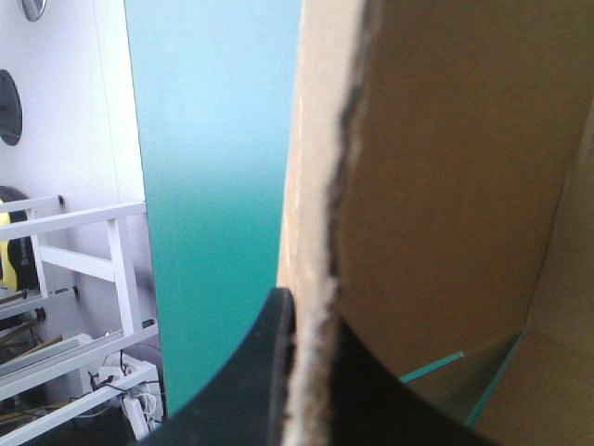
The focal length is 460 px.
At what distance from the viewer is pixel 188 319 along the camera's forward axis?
1.616 feet

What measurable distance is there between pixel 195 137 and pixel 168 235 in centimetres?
12.0

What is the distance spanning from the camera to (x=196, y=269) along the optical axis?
1.540 ft

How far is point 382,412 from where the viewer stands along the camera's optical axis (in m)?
0.065

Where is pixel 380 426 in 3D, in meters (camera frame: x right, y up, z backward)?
(0.011, -0.030, -0.061)

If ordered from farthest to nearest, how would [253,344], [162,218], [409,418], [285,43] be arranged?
[162,218] > [285,43] > [253,344] > [409,418]

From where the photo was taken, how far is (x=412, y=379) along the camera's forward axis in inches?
8.06

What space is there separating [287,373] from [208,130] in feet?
1.203

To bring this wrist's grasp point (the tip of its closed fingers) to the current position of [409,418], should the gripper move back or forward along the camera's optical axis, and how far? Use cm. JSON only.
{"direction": "back", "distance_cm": 5.7}

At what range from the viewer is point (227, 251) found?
0.429 m

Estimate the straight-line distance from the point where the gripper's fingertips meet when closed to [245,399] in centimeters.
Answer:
5.1

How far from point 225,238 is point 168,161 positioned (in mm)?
111

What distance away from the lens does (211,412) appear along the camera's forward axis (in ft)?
0.218

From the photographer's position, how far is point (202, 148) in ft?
1.433

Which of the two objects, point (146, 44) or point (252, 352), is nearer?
point (252, 352)

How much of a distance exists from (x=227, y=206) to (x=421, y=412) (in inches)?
14.34

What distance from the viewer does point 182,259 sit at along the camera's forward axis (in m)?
0.485

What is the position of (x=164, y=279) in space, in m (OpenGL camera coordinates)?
(-0.144, -0.089, -0.515)

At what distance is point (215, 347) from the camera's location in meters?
0.464

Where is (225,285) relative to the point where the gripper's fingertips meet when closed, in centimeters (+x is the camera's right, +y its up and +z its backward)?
(-6.7, -5.1, -32.0)

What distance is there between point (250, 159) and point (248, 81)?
65 millimetres

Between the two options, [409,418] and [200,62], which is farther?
[200,62]

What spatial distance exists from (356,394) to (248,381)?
0.018m

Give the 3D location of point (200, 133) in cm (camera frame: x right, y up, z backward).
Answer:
(-8.9, 6.4, -43.7)

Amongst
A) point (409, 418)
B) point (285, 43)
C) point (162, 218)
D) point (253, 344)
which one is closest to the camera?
point (409, 418)

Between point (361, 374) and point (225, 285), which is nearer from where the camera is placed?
point (361, 374)
